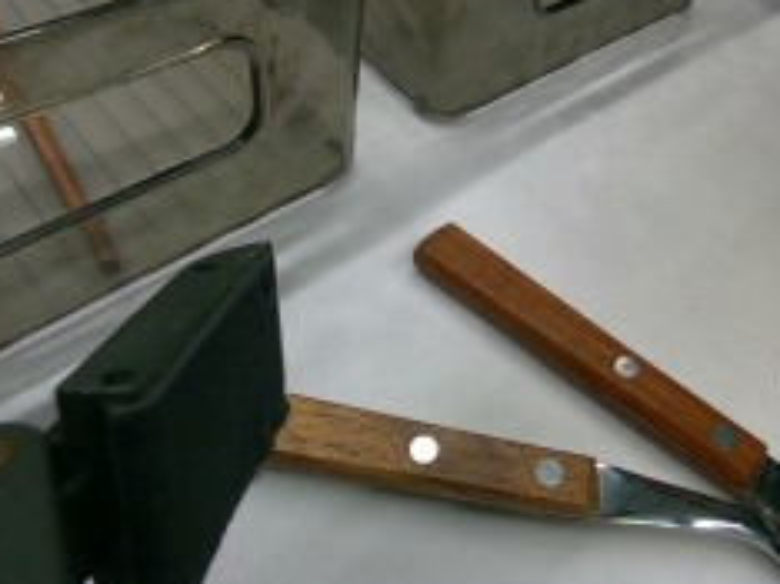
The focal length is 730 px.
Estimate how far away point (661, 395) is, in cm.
17.1
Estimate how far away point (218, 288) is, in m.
0.083
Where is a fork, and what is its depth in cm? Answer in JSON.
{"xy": [388, 452], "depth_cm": 15.2}
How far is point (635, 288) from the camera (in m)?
0.206
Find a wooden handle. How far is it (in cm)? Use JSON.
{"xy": [458, 261], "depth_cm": 19.0}
